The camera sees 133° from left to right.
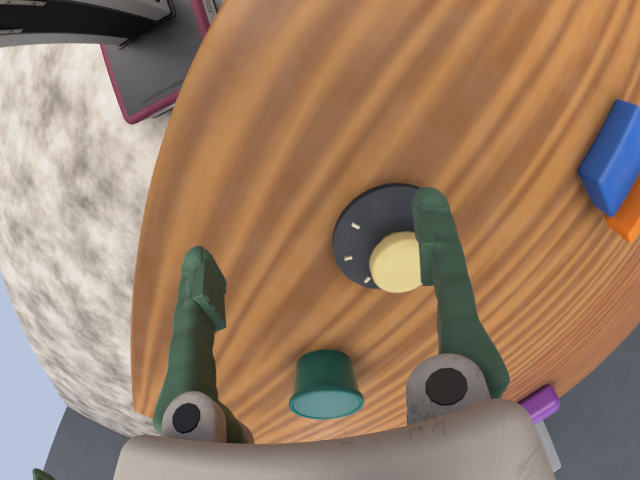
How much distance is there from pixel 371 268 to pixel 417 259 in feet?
0.148

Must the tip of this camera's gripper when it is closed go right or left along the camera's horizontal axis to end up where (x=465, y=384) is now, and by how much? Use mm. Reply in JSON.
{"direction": "right", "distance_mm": 35}

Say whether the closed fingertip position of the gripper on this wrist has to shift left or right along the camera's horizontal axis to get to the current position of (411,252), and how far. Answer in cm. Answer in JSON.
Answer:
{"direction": "right", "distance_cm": 8.9}

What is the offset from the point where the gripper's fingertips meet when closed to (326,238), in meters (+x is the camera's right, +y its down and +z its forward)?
(0.011, -0.002, 0.166)

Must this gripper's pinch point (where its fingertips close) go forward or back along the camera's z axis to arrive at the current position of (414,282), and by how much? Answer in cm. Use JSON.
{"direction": "forward", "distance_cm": 13.1}

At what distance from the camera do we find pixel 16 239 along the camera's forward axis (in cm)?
114.6

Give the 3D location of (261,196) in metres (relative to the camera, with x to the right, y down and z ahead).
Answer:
(-0.059, -0.044, 0.272)

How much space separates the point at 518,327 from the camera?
0.426m

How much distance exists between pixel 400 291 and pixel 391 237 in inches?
2.41

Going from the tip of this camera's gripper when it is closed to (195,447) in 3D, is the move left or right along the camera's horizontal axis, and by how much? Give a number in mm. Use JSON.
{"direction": "left", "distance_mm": 20}

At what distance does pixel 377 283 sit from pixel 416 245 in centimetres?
5.4

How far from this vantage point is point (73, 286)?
1.374m

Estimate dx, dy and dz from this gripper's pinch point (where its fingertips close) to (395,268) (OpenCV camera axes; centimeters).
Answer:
(7.6, 2.7, 12.0)

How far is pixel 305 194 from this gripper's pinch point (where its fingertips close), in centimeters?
14.5

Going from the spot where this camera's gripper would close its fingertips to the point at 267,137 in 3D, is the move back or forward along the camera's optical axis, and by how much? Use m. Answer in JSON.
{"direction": "forward", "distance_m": 0.105}

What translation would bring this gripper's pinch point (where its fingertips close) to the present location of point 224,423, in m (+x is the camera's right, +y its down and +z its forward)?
(-0.021, 0.048, -0.078)

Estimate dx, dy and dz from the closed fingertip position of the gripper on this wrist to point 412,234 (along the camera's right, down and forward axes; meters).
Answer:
(0.091, -0.005, 0.114)

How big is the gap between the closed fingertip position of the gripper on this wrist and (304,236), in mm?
164

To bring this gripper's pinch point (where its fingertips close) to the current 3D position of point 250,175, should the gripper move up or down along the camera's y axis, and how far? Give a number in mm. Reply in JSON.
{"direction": "up", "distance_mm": 63}

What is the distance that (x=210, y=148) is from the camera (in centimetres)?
24.2
